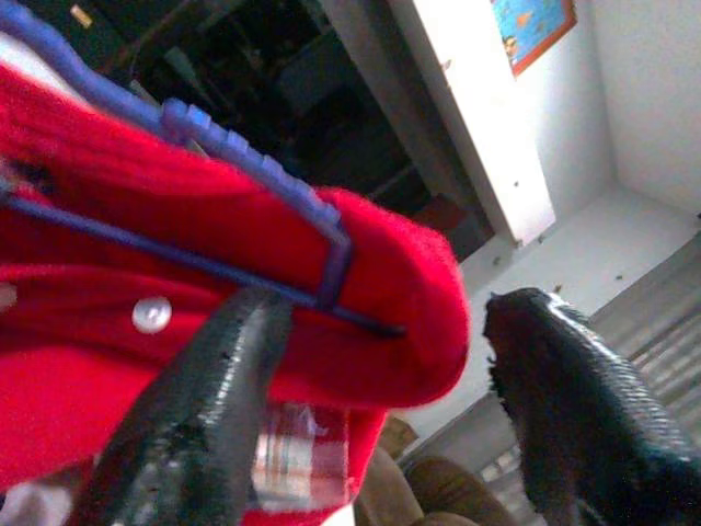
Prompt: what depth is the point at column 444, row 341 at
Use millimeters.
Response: 97 mm

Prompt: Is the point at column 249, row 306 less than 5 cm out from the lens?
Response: no

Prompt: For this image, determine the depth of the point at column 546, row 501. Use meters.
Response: 0.071 m

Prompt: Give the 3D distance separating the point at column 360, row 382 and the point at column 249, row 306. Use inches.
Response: 1.6 in

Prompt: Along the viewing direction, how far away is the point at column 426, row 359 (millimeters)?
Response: 101 mm

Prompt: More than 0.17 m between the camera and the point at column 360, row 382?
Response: no

